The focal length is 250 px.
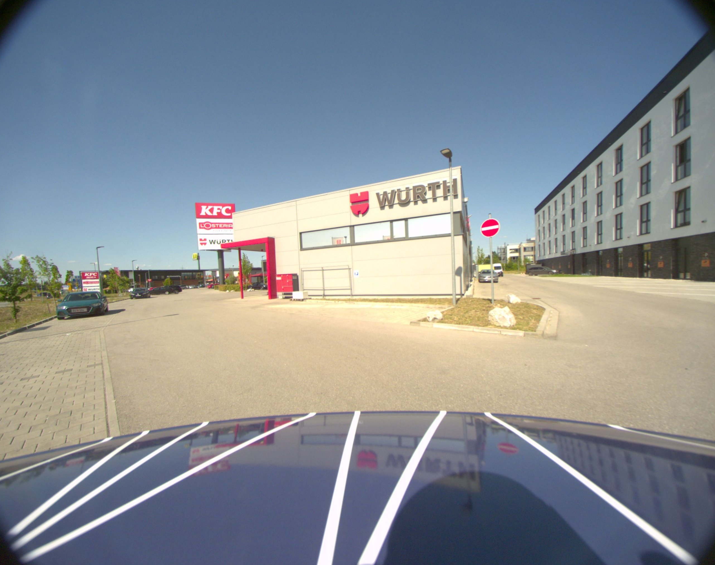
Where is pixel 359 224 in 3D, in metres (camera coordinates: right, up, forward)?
(0.12, 3.43, 15.14)

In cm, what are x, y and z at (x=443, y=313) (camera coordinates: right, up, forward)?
(285, -104, 839)

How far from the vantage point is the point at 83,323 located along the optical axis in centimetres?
1255

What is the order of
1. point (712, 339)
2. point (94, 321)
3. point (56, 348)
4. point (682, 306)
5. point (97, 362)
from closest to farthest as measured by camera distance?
point (712, 339)
point (97, 362)
point (56, 348)
point (682, 306)
point (94, 321)

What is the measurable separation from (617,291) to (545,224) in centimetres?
4482

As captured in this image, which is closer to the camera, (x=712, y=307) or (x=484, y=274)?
(x=712, y=307)

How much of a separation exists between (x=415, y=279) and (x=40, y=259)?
3682 cm

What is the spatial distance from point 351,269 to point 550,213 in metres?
47.6

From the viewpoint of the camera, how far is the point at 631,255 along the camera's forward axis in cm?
2235

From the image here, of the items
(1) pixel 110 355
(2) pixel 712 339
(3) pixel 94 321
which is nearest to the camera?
(2) pixel 712 339

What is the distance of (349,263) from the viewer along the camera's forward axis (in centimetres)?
1559

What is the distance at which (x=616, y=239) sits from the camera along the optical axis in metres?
24.8

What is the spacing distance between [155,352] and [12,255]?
26488 millimetres

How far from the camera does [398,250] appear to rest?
1421 cm

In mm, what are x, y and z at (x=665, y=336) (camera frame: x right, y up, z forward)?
(6222, -1085, 5092)

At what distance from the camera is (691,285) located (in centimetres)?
1361

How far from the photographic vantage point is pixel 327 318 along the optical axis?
31.6 ft

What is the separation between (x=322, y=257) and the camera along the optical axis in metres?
16.4

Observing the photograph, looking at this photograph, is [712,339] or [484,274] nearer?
[712,339]

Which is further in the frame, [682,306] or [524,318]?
[682,306]

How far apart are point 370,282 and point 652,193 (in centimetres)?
2350

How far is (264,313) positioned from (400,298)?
733cm

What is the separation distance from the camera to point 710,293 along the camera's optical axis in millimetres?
10518
